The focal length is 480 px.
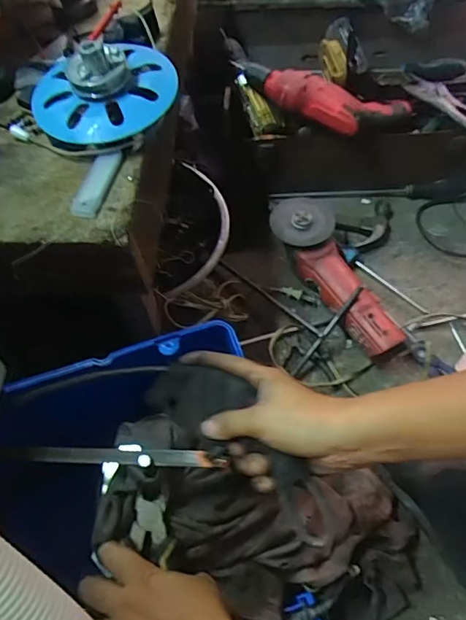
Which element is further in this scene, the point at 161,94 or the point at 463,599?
the point at 463,599

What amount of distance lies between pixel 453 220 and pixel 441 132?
149 millimetres

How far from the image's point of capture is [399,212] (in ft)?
2.83

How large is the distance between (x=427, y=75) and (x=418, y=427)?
0.77 metres

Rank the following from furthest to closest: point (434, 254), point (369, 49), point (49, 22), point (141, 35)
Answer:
point (369, 49) → point (434, 254) → point (49, 22) → point (141, 35)

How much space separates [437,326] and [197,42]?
0.68 m

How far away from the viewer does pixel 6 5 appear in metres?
0.66

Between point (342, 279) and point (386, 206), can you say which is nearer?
point (342, 279)

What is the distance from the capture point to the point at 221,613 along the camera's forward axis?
0.35 m

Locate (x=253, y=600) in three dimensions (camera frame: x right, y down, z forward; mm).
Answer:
(19, 272, 450)

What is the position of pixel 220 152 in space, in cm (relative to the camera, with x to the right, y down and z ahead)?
(-2.2, -27.2, 83.2)

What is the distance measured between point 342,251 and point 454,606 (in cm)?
49.0

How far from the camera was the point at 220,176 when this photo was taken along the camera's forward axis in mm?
875

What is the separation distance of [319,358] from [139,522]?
0.37 metres

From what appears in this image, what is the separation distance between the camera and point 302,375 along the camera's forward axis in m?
0.70

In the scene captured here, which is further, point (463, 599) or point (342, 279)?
point (342, 279)

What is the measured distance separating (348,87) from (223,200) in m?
0.28

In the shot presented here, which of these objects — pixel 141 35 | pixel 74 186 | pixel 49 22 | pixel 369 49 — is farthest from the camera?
pixel 369 49

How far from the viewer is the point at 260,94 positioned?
813 mm

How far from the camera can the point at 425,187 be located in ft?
2.80

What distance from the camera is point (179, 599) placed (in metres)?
0.37

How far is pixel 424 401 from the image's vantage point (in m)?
0.33

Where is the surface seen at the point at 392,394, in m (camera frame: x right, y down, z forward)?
(0.113, 0.060, 0.342)
